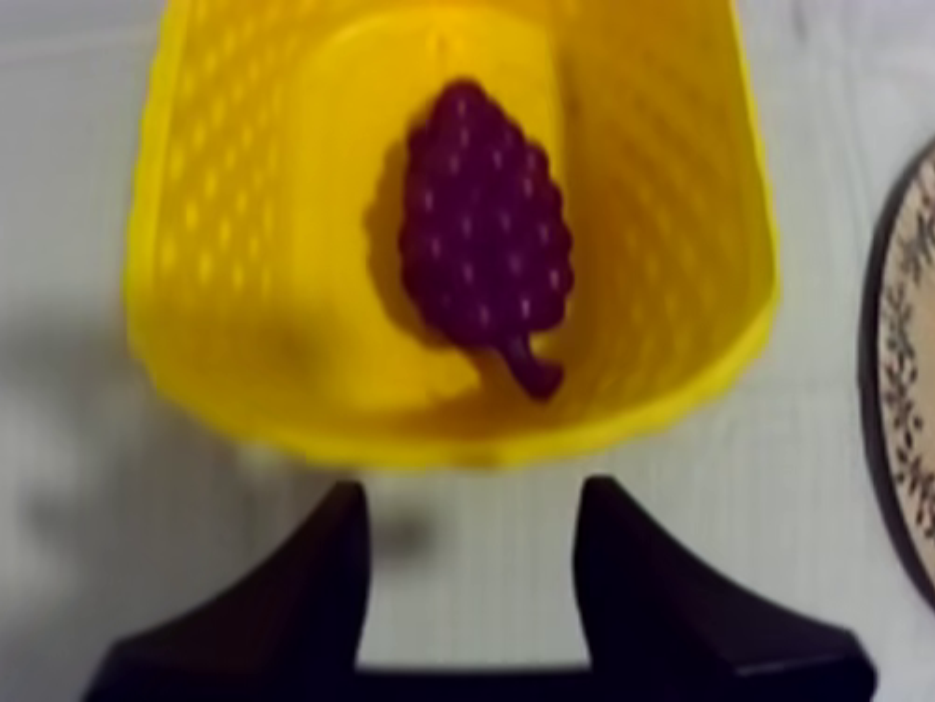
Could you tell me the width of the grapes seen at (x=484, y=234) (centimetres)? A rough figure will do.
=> 7 cm
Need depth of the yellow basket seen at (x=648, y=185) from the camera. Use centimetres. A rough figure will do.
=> 28 cm
